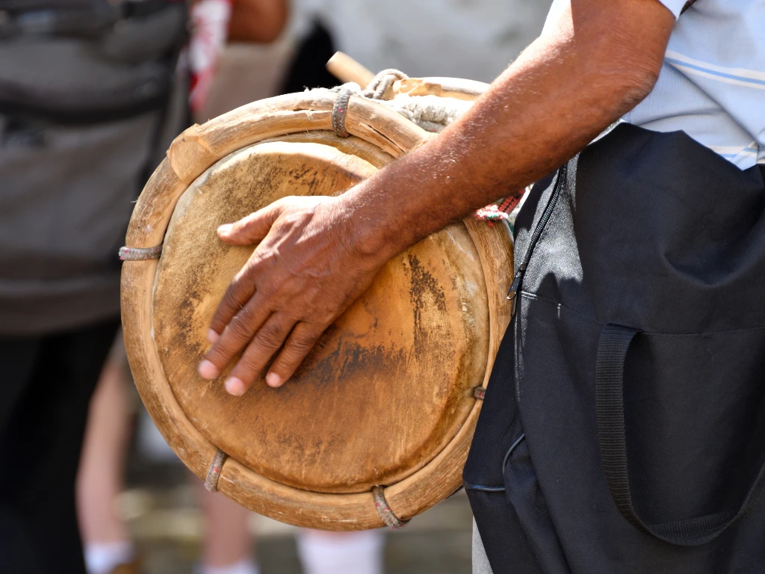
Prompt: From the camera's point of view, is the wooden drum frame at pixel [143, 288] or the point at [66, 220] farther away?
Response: point at [66, 220]

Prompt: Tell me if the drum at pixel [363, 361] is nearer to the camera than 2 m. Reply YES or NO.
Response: YES

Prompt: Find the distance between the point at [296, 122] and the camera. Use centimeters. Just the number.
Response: 103.3

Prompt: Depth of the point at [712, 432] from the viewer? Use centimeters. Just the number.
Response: 90.9

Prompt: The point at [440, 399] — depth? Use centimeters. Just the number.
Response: 100.3

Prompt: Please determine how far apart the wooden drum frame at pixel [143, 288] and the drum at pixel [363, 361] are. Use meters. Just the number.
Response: 0.201

